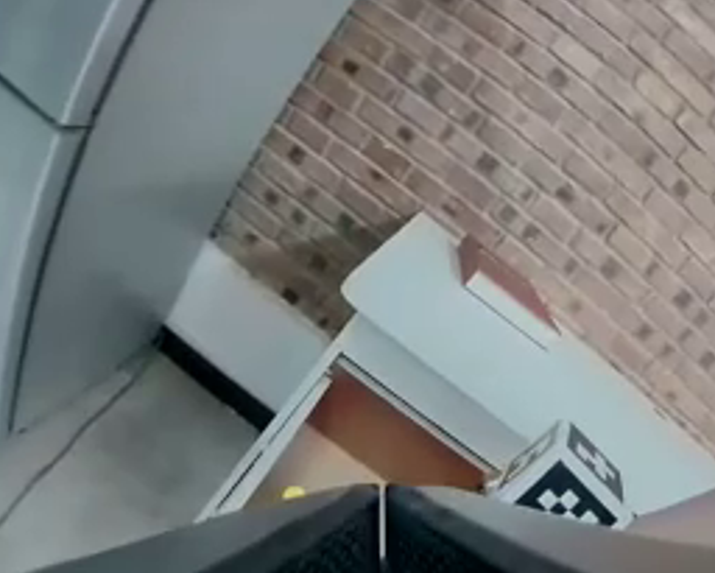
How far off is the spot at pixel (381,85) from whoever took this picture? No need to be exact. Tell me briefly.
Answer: Approximately 87 cm.
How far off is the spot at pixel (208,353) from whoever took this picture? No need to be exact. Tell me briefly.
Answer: Approximately 111 cm.
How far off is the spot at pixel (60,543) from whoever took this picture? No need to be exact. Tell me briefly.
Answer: Approximately 62 cm.
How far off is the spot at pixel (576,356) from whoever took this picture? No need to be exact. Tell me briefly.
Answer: Approximately 75 cm.
